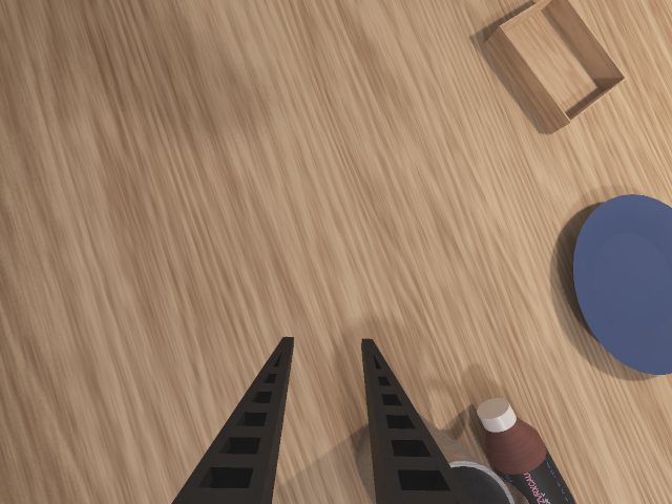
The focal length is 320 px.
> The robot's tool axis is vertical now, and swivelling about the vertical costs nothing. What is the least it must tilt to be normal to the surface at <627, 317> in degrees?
~0°
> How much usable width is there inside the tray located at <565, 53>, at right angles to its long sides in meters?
~0.109 metres
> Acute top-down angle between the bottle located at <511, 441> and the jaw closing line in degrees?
~60°
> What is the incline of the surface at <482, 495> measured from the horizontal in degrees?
~90°
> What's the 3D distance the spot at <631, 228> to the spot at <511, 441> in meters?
~0.299 metres
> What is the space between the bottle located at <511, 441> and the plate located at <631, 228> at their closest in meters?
~0.122 metres
